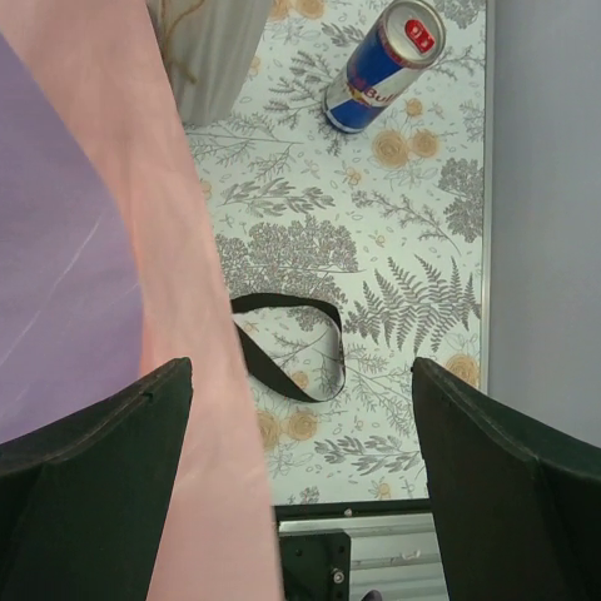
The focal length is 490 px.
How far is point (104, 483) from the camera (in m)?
0.09
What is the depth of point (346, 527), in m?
0.45
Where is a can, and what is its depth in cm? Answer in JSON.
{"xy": [402, 44], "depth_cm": 35.2}
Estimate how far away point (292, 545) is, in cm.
43.5
